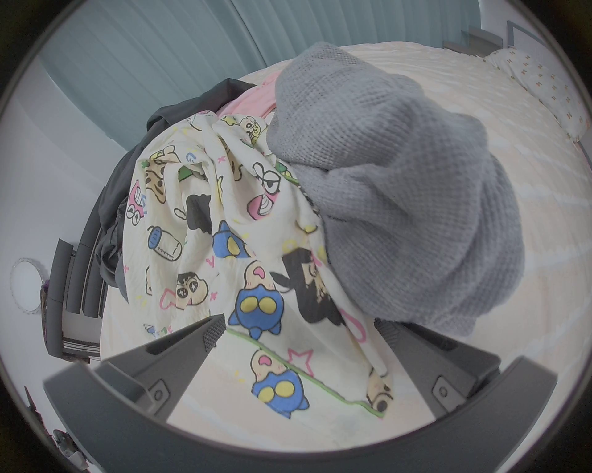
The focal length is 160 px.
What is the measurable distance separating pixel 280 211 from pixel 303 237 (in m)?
0.02

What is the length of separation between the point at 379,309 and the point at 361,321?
0.01m

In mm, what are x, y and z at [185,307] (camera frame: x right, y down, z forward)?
(-99, 64, 118)

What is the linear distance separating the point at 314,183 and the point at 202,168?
0.09 m

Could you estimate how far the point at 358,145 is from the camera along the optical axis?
57 mm

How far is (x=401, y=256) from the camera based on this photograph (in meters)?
0.06

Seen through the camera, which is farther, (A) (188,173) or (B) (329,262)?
(A) (188,173)

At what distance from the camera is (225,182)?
0.309ft

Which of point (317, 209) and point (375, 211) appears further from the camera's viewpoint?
point (317, 209)

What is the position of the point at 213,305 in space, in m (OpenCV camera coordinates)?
(-0.068, 0.057, 0.118)

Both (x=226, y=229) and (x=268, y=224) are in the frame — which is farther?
(x=226, y=229)

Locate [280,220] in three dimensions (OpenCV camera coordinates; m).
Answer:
(-0.008, -0.008, 0.080)

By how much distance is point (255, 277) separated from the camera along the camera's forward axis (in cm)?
12.0

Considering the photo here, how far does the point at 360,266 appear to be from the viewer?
0.264 ft

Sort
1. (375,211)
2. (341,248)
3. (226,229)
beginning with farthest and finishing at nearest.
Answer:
(226,229)
(341,248)
(375,211)

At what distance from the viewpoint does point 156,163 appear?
105 mm

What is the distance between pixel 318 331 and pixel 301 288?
2.6 cm

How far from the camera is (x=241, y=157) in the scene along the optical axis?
9.9cm

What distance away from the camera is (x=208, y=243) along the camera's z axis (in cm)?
13.1

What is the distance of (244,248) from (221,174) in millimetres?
58

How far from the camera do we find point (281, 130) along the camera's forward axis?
0.10 m

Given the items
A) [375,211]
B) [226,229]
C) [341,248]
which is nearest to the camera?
[375,211]

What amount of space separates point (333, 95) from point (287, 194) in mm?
57
